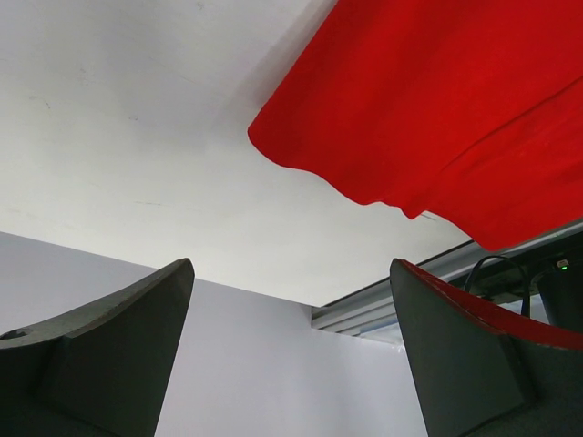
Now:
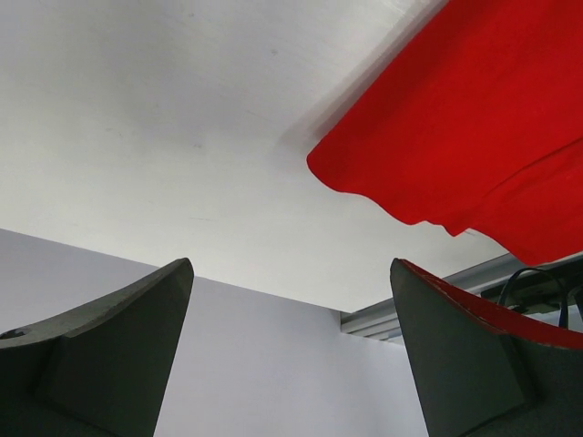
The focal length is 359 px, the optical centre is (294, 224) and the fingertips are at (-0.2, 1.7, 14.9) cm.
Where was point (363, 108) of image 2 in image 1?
[301, 70]
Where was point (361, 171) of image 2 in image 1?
[305, 144]
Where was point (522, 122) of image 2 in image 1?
[468, 89]
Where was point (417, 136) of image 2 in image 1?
[361, 104]
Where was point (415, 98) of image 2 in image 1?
[354, 59]
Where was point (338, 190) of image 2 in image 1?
[283, 165]
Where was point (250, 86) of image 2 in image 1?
[181, 47]
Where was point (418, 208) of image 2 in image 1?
[370, 187]
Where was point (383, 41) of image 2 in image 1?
out of view
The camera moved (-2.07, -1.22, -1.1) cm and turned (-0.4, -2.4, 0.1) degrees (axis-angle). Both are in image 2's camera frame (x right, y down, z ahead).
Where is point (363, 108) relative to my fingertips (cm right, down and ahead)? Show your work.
Match in image 1: (301, 70)
Lens distortion: small
Corrected for the turn = (301, 70) rotated by (0.4, 2.4, -0.1) degrees = (316, 67)
Disparity in x = 316 - 363 = -47 px
Pixels from centre = 316 - 294 = 22 px
Depth = (focal length · move right - pixels from centre · move ahead) / disparity = (359 · (-2.07) - 22 · (-1.1)) / (-47) = (-743.13 - (-24.2)) / (-47) = -718.93 / (-47) = 15.3 cm
Right of the camera = (x - centre x) · depth / focal length = (363 - 294) · 15.3 / 359 = 2.9 cm
Down from the camera = (y - centre y) · depth / focal length = (108 - 224) · 15.3 / 359 = -4.9 cm
From the fingertips = (right, down, depth) - fingertips = (2.9, -4.9, 15.3) - (-0.2, 1.7, 14.9) = (3.1, -6.6, 0.4) cm
Would the fingertips close on that exact spot? no
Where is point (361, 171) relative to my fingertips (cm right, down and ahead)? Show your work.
Match in image 1: (305, 144)
Lens distortion: small
Corrected for the turn = (305, 144) rotated by (0.4, 2.4, -0.1) degrees = (320, 141)
Disparity in x = 320 - 361 = -41 px
Pixels from centre = 320 - 294 = 26 px
Depth = (focal length · move right - pixels from centre · move ahead) / disparity = (359 · (-2.07) - 26 · (-1.1)) / (-41) = (-743.13 - (-28.6)) / (-41) = -714.53 / (-41) = 17.4 cm
Right of the camera = (x - centre x) · depth / focal length = (361 - 294) · 17.4 / 359 = 3.2 cm
Down from the camera = (y - centre y) · depth / focal length = (171 - 224) · 17.4 / 359 = -2.6 cm
From the fingertips = (right, down, depth) - fingertips = (3.2, -2.6, 17.4) - (-0.2, 1.7, 14.9) = (3.4, -4.3, 2.5) cm
Would the fingertips close on that exact spot? no
